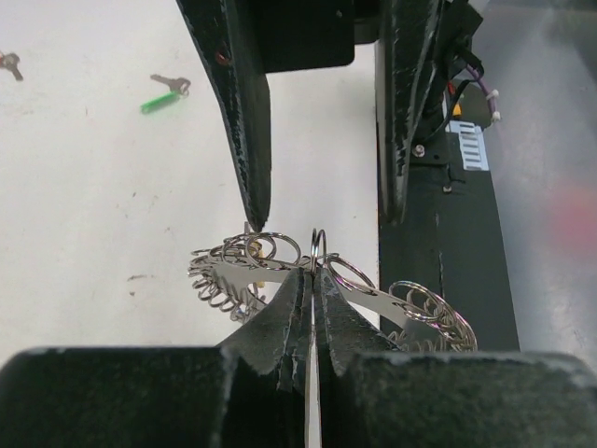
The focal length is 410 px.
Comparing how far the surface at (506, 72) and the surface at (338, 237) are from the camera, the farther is the surface at (506, 72).
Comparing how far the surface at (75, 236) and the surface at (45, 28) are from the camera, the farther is the surface at (45, 28).
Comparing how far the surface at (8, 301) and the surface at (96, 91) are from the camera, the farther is the surface at (96, 91).
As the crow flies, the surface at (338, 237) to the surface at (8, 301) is 31 centimetres.
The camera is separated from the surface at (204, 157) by 45 centimetres.
